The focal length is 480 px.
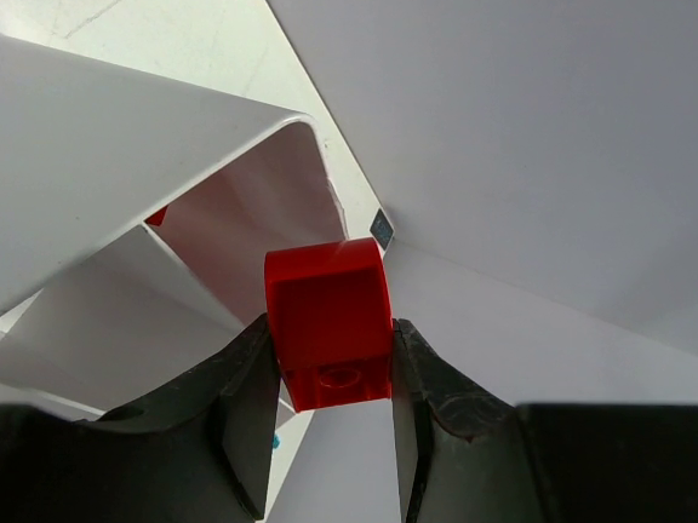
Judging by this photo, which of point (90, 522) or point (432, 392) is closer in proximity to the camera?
point (90, 522)

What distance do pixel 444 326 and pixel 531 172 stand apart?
41.7cm

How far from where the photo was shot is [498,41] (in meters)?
0.24

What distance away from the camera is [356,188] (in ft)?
1.75

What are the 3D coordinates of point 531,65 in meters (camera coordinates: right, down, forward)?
(0.095, -0.102, 0.248)

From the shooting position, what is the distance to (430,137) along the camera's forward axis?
38.1cm

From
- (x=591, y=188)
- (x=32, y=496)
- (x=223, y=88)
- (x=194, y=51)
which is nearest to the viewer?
(x=32, y=496)

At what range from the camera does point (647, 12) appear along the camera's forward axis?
188 millimetres

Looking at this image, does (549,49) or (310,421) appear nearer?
(549,49)

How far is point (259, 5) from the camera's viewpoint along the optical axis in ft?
0.95

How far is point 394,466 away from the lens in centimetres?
70.9

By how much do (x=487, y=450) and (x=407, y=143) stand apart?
1.272 ft

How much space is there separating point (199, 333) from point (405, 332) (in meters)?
0.11

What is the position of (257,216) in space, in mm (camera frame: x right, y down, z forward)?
(-38, -19, 200)

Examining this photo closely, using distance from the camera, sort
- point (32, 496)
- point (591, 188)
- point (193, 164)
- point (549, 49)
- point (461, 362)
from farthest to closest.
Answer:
point (461, 362), point (591, 188), point (549, 49), point (193, 164), point (32, 496)

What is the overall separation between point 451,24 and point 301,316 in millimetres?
192

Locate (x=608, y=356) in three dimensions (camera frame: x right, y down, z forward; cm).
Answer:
(37.3, 13.6, 66.9)

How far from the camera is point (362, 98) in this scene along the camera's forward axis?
36.6 centimetres

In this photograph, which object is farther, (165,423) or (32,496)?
(165,423)

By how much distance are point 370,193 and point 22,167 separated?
465mm

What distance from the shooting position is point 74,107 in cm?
13.7

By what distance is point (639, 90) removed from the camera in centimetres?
22.8

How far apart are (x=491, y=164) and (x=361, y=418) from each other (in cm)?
49.4
